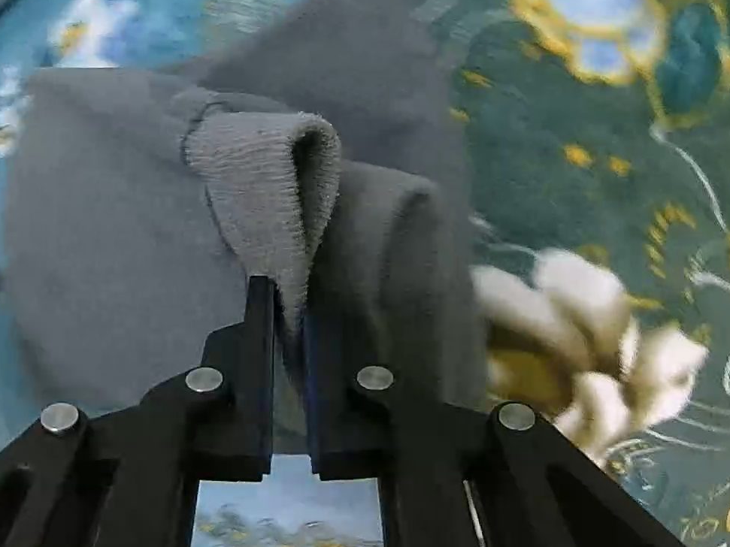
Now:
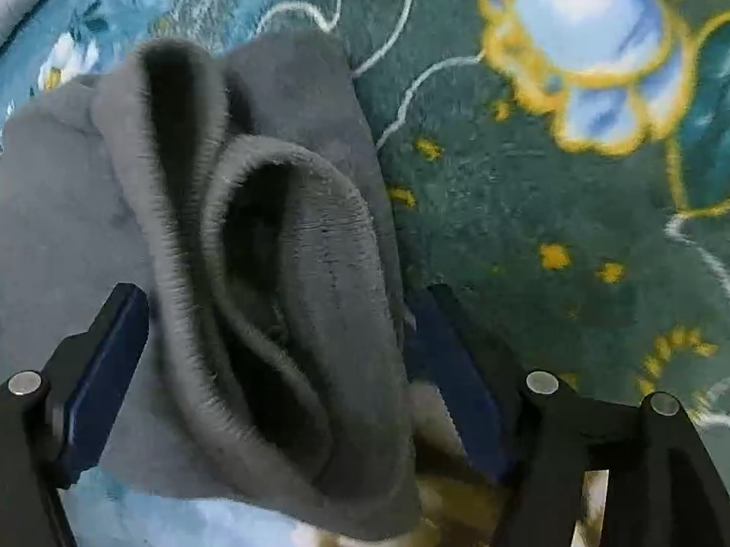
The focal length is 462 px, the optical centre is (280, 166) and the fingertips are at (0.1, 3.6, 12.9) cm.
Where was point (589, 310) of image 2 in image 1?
[605, 193]
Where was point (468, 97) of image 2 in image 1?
[505, 42]
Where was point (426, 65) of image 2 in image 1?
[471, 18]
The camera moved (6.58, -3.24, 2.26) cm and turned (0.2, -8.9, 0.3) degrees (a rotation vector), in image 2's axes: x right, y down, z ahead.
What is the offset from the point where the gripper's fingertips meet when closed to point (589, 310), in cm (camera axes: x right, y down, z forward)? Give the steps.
In image 1: (605, 193)
Lens distortion: too large to triangulate
Depth by eye ~ 11.4 cm
Right of the camera ~ 9.5 cm
Down from the camera ~ 4.4 cm
From the fingertips = (right, down, depth) - fingertips = (9.5, 4.4, 11.4) - (0.1, 3.6, 12.9) = (9.4, 0.8, -1.5) cm
Between the fingers? no
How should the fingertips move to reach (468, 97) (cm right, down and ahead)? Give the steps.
In image 1: (505, 42)
Lens distortion: too large to triangulate
Depth by eye ~ 14.4 cm
Right of the camera ~ 6.3 cm
Down from the camera ~ -2.3 cm
From the fingertips = (right, down, depth) - fingertips = (6.3, -2.3, 14.4) - (0.1, 3.6, 12.9) = (6.2, -5.9, 1.5) cm
Between the fingers? no
